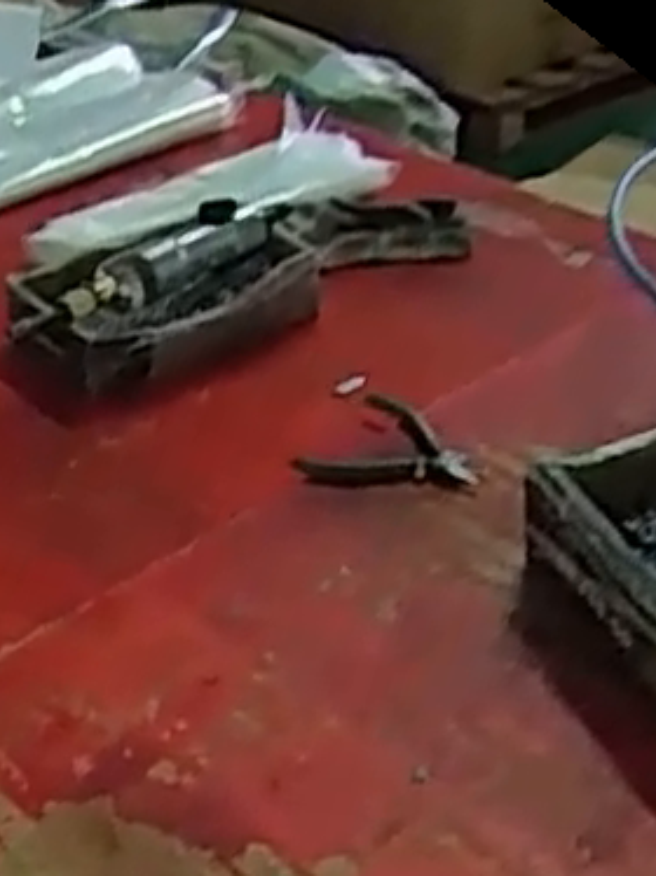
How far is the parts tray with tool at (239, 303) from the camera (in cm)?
126.0
